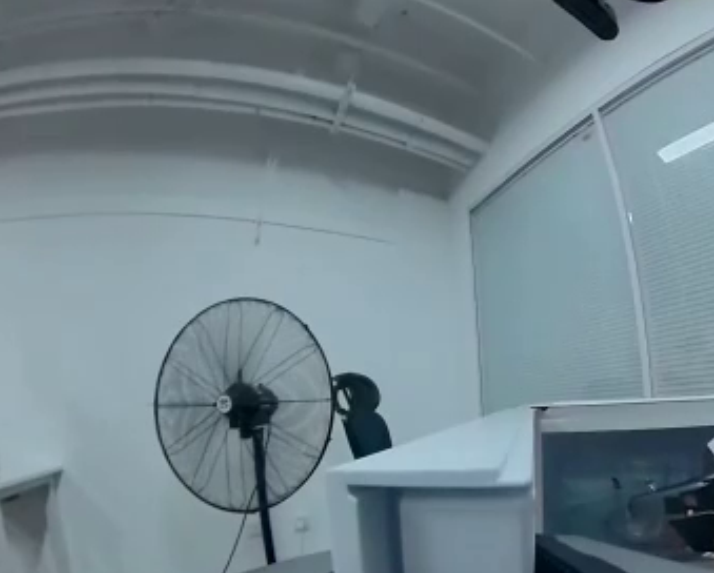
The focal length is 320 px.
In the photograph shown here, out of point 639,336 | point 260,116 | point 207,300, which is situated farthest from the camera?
point 260,116

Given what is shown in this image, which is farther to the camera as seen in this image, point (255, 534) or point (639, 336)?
point (255, 534)

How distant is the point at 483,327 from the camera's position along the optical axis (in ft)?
6.088

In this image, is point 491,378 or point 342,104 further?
point 342,104

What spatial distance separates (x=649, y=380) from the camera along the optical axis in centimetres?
77.3

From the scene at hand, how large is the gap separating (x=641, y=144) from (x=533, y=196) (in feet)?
2.150

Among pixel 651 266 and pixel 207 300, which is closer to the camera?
pixel 651 266

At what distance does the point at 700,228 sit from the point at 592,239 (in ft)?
1.571

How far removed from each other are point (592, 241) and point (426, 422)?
4.545ft

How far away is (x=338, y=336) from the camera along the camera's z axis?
194.7cm

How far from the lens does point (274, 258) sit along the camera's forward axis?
2.067m

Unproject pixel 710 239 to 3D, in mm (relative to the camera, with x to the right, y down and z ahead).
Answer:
(1129, -268, 676)

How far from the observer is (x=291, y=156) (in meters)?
2.376

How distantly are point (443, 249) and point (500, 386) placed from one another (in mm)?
1134

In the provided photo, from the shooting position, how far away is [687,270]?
741 mm

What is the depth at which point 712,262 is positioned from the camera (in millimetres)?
656

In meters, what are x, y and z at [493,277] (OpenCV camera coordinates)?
(0.812, -0.087, 1.848)

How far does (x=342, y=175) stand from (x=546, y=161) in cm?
137.8

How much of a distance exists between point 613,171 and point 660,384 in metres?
0.950

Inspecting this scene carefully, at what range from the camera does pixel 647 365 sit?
2.614ft

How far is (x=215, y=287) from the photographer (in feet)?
6.319

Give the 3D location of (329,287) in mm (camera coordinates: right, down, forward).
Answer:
(-168, 5, 2063)

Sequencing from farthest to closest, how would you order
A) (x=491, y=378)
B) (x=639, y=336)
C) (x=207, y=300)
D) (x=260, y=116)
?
1. (x=260, y=116)
2. (x=207, y=300)
3. (x=491, y=378)
4. (x=639, y=336)
